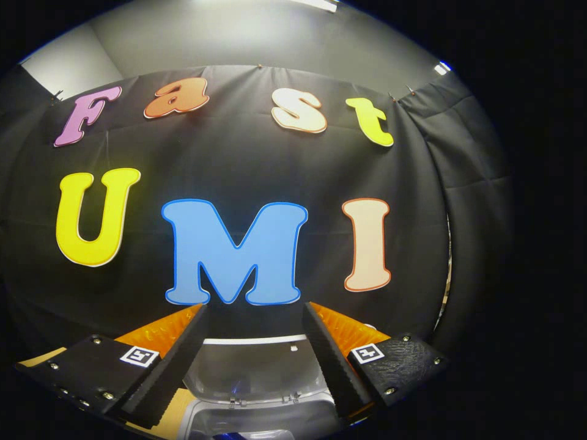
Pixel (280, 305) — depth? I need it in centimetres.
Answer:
44.2 cm
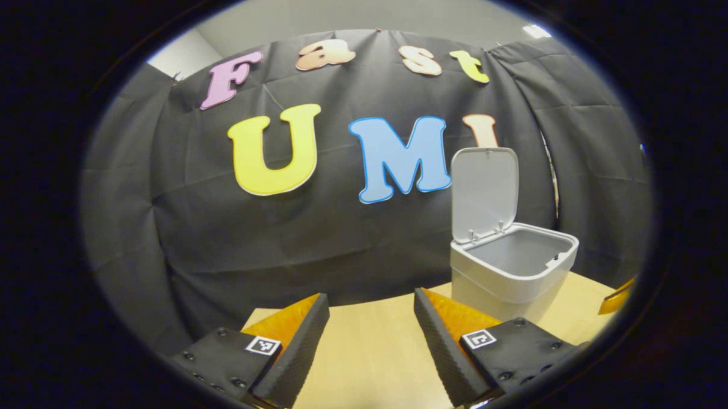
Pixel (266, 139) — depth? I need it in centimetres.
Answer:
68.2 cm
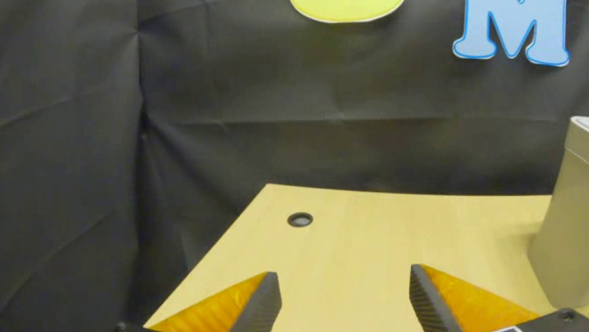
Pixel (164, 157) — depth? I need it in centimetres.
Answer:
108.3 cm
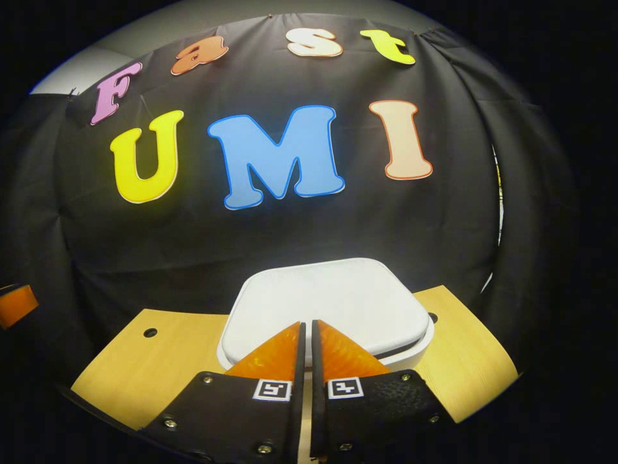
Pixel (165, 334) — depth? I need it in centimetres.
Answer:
45.9 cm
